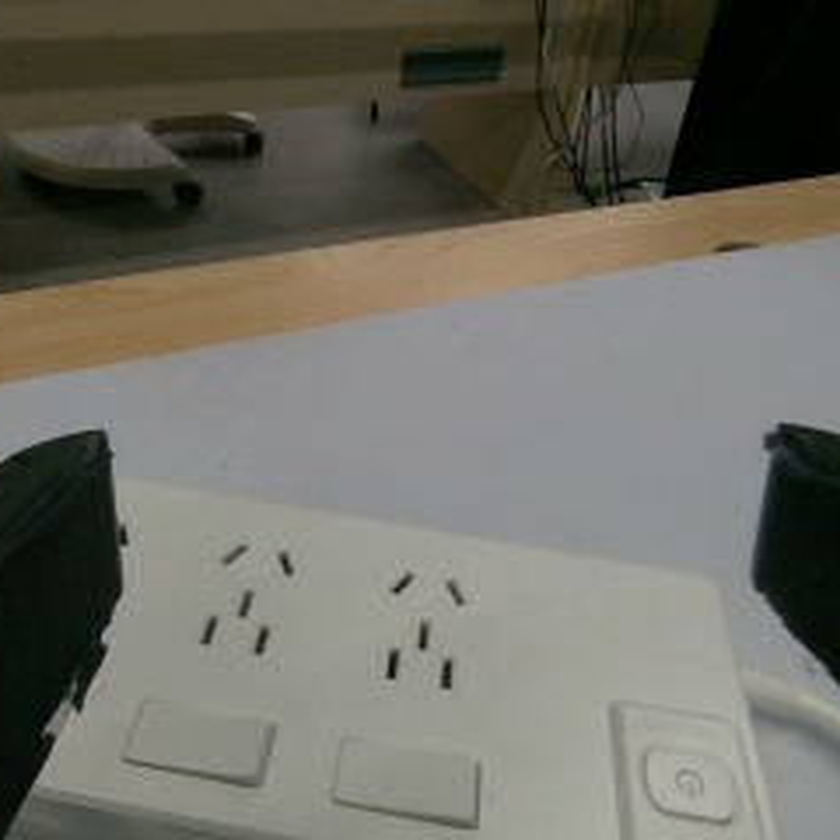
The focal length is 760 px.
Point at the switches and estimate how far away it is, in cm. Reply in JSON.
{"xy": [201, 740], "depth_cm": 15.8}
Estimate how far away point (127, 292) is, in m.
0.367
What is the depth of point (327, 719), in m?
0.165
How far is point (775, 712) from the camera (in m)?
0.195
